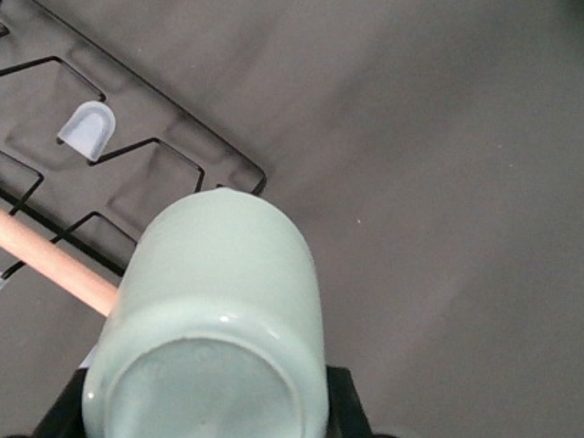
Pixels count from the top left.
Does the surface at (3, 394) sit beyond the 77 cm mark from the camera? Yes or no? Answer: no
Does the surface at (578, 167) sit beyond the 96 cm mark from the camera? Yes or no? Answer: no
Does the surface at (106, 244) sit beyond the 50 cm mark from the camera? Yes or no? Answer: no
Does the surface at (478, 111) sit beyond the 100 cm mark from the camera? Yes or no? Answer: no
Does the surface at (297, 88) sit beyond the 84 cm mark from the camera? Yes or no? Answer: no
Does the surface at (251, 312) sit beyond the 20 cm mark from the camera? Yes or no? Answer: no
